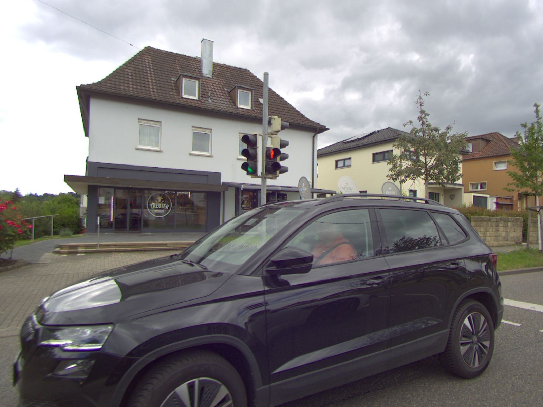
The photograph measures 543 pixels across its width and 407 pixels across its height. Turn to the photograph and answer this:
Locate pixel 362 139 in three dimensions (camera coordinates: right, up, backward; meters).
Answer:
(7.47, 4.99, -27.49)

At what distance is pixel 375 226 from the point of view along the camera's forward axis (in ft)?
8.75

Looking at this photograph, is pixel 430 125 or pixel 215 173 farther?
pixel 215 173

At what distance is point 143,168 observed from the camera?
16483 millimetres

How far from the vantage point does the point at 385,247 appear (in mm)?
2653

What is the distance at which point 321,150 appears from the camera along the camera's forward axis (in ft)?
102

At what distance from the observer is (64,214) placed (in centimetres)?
2263

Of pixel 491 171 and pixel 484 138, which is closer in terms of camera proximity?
pixel 491 171

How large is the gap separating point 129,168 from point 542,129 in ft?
57.3

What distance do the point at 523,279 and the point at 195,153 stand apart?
1452cm

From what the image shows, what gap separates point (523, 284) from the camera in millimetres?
7243

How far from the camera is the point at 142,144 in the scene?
16.6 m

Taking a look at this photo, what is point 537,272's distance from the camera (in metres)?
9.05

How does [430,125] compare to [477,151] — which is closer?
[430,125]

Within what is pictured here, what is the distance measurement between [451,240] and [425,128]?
7213 mm

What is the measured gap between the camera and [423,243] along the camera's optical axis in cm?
289

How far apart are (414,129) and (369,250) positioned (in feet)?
30.0

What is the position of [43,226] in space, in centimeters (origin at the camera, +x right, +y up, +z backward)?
(-960, -92, -1396)

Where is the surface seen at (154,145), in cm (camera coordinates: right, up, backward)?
(-591, 281, -1685)

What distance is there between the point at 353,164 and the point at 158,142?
669 inches

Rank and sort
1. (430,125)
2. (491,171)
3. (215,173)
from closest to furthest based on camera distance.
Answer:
(430,125)
(215,173)
(491,171)

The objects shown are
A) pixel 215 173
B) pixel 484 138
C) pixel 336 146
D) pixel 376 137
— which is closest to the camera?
pixel 215 173

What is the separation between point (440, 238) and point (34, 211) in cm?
1516
